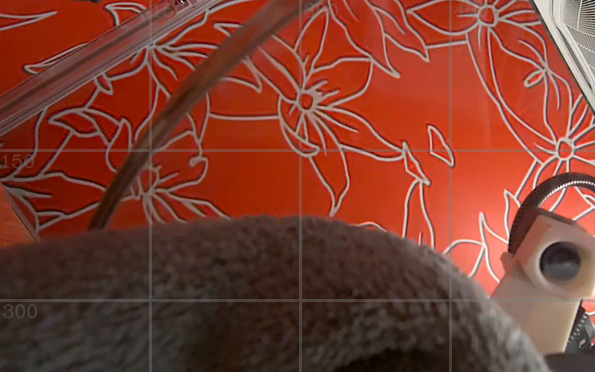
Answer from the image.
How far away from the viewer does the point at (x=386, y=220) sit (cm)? 70.5 centimetres
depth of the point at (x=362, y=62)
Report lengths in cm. 71.2 centimetres
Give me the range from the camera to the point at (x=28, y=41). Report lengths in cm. 62.8 centimetres
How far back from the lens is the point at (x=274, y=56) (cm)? 72.2 centimetres
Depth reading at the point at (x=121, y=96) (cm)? 73.5 centimetres
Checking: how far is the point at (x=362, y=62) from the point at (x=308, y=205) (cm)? 26.9 centimetres
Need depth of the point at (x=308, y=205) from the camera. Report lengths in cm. 71.7 centimetres
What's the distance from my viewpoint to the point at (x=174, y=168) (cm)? 73.1 centimetres
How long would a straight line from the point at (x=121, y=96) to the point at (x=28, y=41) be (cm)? 14.0 centimetres
